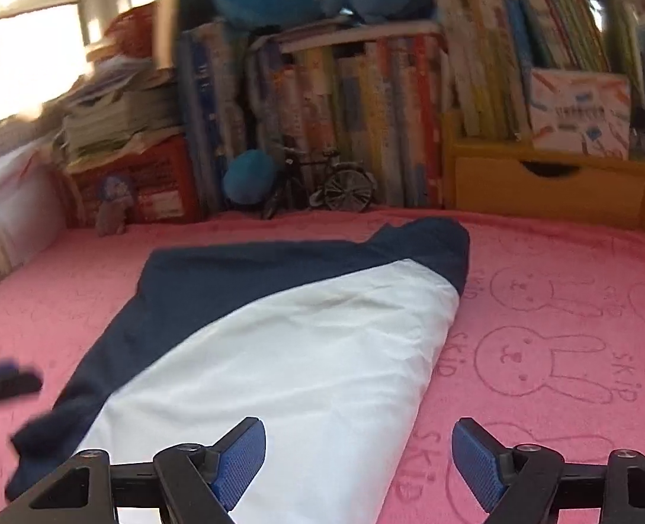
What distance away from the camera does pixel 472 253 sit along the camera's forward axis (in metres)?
0.437

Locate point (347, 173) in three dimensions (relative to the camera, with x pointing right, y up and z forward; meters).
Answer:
(0.033, 0.119, 0.586)

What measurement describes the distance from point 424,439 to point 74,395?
0.237 meters

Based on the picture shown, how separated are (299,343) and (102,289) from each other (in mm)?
372

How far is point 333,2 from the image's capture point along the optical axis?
1.657 feet

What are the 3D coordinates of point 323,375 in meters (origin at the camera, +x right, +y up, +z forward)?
(0.000, -0.061, 0.234)

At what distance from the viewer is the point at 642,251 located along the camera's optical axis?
0.379 metres

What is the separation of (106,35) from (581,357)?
0.778 metres

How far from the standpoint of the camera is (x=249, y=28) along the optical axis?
0.543 meters

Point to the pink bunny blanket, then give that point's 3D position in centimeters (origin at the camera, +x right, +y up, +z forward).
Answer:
[618,365], at (21.3, -6.9, 26.4)

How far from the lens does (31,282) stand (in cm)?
60.4

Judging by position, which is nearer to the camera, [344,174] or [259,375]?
[259,375]

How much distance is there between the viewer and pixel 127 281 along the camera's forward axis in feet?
1.706

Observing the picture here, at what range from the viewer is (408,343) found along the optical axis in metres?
0.256

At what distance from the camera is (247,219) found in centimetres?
61.8

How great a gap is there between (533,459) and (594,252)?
1.333ft

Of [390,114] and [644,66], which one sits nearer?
[644,66]

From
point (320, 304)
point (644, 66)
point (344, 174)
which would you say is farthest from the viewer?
point (344, 174)
